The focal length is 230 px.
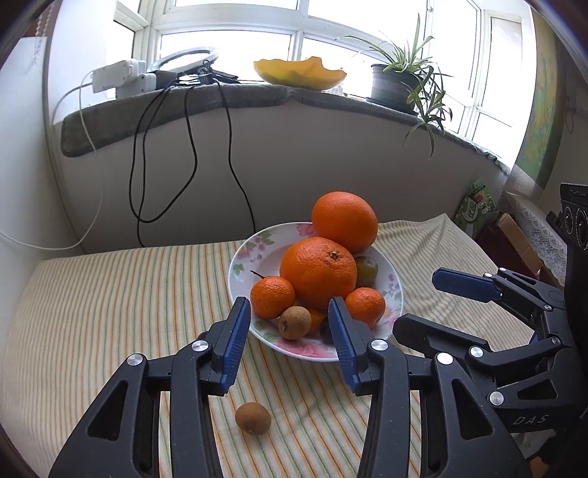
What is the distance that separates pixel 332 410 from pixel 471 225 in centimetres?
83.8

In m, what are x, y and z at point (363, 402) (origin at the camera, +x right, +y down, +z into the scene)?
(0.063, 0.135, 0.151)

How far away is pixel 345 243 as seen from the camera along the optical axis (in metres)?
0.229

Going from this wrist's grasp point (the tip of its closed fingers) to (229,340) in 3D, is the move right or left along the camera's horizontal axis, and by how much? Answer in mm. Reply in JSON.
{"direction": "left", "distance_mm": 24}

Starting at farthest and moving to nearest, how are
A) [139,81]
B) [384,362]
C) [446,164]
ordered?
[446,164] > [139,81] > [384,362]

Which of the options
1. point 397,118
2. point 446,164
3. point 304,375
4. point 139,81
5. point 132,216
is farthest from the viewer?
point 446,164

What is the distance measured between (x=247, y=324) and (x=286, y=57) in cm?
122.5

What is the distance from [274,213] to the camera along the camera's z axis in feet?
1.539

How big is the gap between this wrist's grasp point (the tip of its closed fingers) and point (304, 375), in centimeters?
8.8

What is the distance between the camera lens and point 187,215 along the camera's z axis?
0.396 m

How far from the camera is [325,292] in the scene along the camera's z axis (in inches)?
7.41

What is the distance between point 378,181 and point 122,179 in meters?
0.541

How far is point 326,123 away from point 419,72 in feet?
0.974

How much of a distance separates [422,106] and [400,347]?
1.329ft

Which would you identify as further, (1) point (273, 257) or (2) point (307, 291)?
(1) point (273, 257)

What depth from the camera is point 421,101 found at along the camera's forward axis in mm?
316

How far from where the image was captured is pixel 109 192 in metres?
0.303

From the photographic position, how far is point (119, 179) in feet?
0.980

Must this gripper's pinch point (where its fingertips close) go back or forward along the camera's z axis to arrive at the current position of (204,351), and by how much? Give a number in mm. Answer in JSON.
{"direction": "back", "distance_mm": 57}

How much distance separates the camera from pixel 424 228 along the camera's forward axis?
0.367 metres

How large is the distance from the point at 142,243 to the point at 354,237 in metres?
0.403

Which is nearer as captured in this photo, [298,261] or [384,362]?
[384,362]

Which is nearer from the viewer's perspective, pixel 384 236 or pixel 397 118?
pixel 384 236

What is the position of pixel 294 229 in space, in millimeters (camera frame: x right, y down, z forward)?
(6, -18, 279)

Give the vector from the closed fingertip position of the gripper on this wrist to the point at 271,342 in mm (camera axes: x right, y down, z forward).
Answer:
(-14, 40, 30)

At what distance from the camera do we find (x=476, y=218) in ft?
2.012

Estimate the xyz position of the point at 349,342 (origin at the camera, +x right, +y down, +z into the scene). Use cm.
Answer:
(2.4, 3.9, 8.2)
